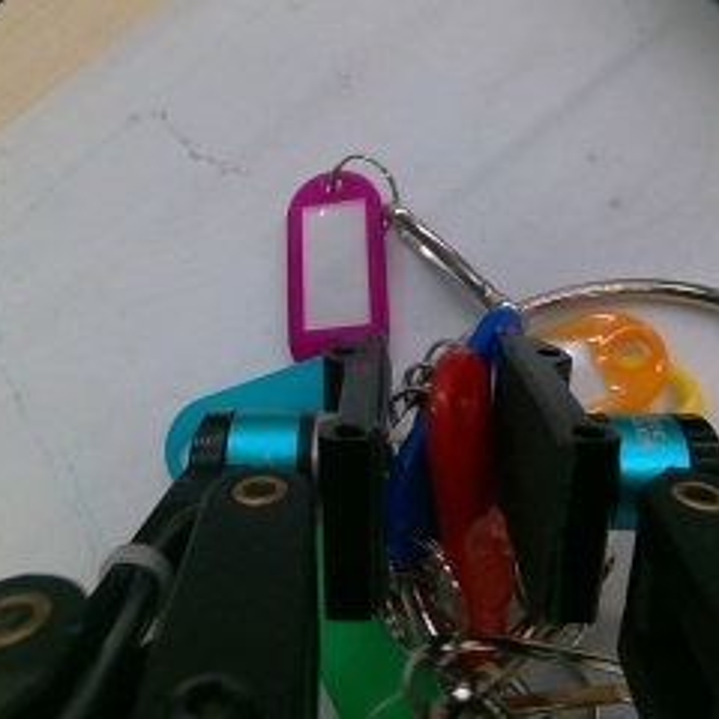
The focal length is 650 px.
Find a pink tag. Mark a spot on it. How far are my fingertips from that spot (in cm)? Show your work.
Where the fingertips would meet: pixel (433, 402), depth ≈ 11.4 cm
Pink tag: pixel (337, 205), depth ≈ 14.8 cm
Ahead = object depth - fingertip depth = 14.8 - 11.4 = 3.4 cm
Right of the fingertips ≈ -1.9 cm
Down from the fingertips ≈ -4.2 cm
Total distance = √(ahead² + right² + down²) = √(3.4² + (-1.9)² + (-4.2)²) = 5.7 cm
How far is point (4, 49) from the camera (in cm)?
22.4
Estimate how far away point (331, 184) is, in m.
0.150
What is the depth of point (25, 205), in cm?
17.7
